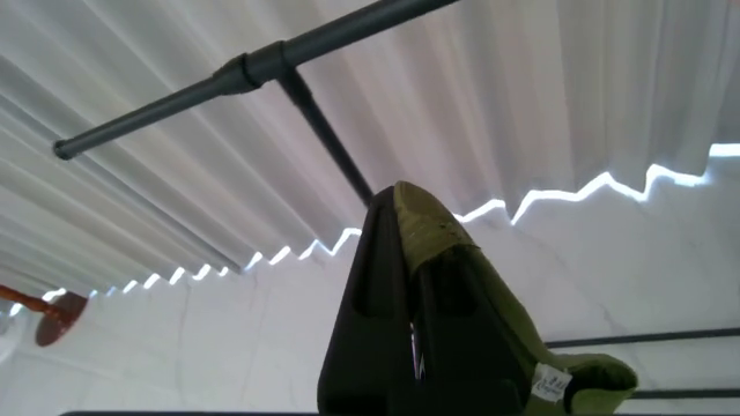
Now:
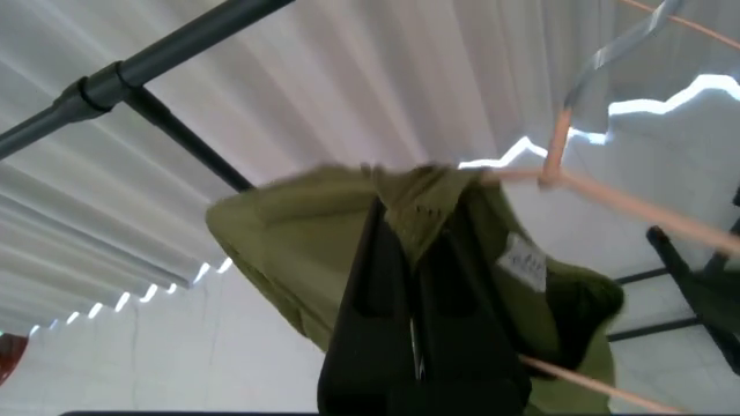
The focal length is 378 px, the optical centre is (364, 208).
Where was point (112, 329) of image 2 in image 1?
[164, 302]
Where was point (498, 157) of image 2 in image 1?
[575, 190]
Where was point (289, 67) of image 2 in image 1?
[381, 72]
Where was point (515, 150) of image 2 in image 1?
[593, 185]
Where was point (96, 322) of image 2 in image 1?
[151, 293]
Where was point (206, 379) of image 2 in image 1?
[246, 366]
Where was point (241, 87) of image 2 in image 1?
[330, 86]
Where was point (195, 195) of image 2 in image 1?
[268, 190]
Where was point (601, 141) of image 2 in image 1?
[695, 184]
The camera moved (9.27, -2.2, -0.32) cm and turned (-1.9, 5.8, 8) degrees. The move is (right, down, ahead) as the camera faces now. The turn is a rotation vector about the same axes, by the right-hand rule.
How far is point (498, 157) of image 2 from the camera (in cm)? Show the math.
In image 1: (575, 190)
Lens distortion: small
With the camera's turn undone = (575, 190) rotated by (1.9, -5.8, -8) degrees = (523, 153)
Shift in x = 523 - 498 = 25 px
Pixels from centre = 523 - 364 = 159 px
Depth = (focal length * move right - pixels from centre * move ahead) / shift = (378 * 9.27 - 159 * (-0.32)) / 25 = (3504.06 - (-50.88)) / 25 = 3554.94 / 25 = 142.2 cm
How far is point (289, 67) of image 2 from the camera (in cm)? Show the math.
In image 1: (381, 72)
Lens distortion: small
With the camera's turn undone = (381, 72) rotated by (1.9, -5.8, -8) degrees = (322, 59)
Shift in x = 322 - 289 = 33 px
Pixels from centre = 322 - 364 = -42 px
Depth = (focal length * move right - pixels from centre * move ahead) / shift = (378 * 9.27 - (-42) * (-0.32)) / 33 = (3504.06 - 13.44) / 33 = 3490.62 / 33 = 105.8 cm
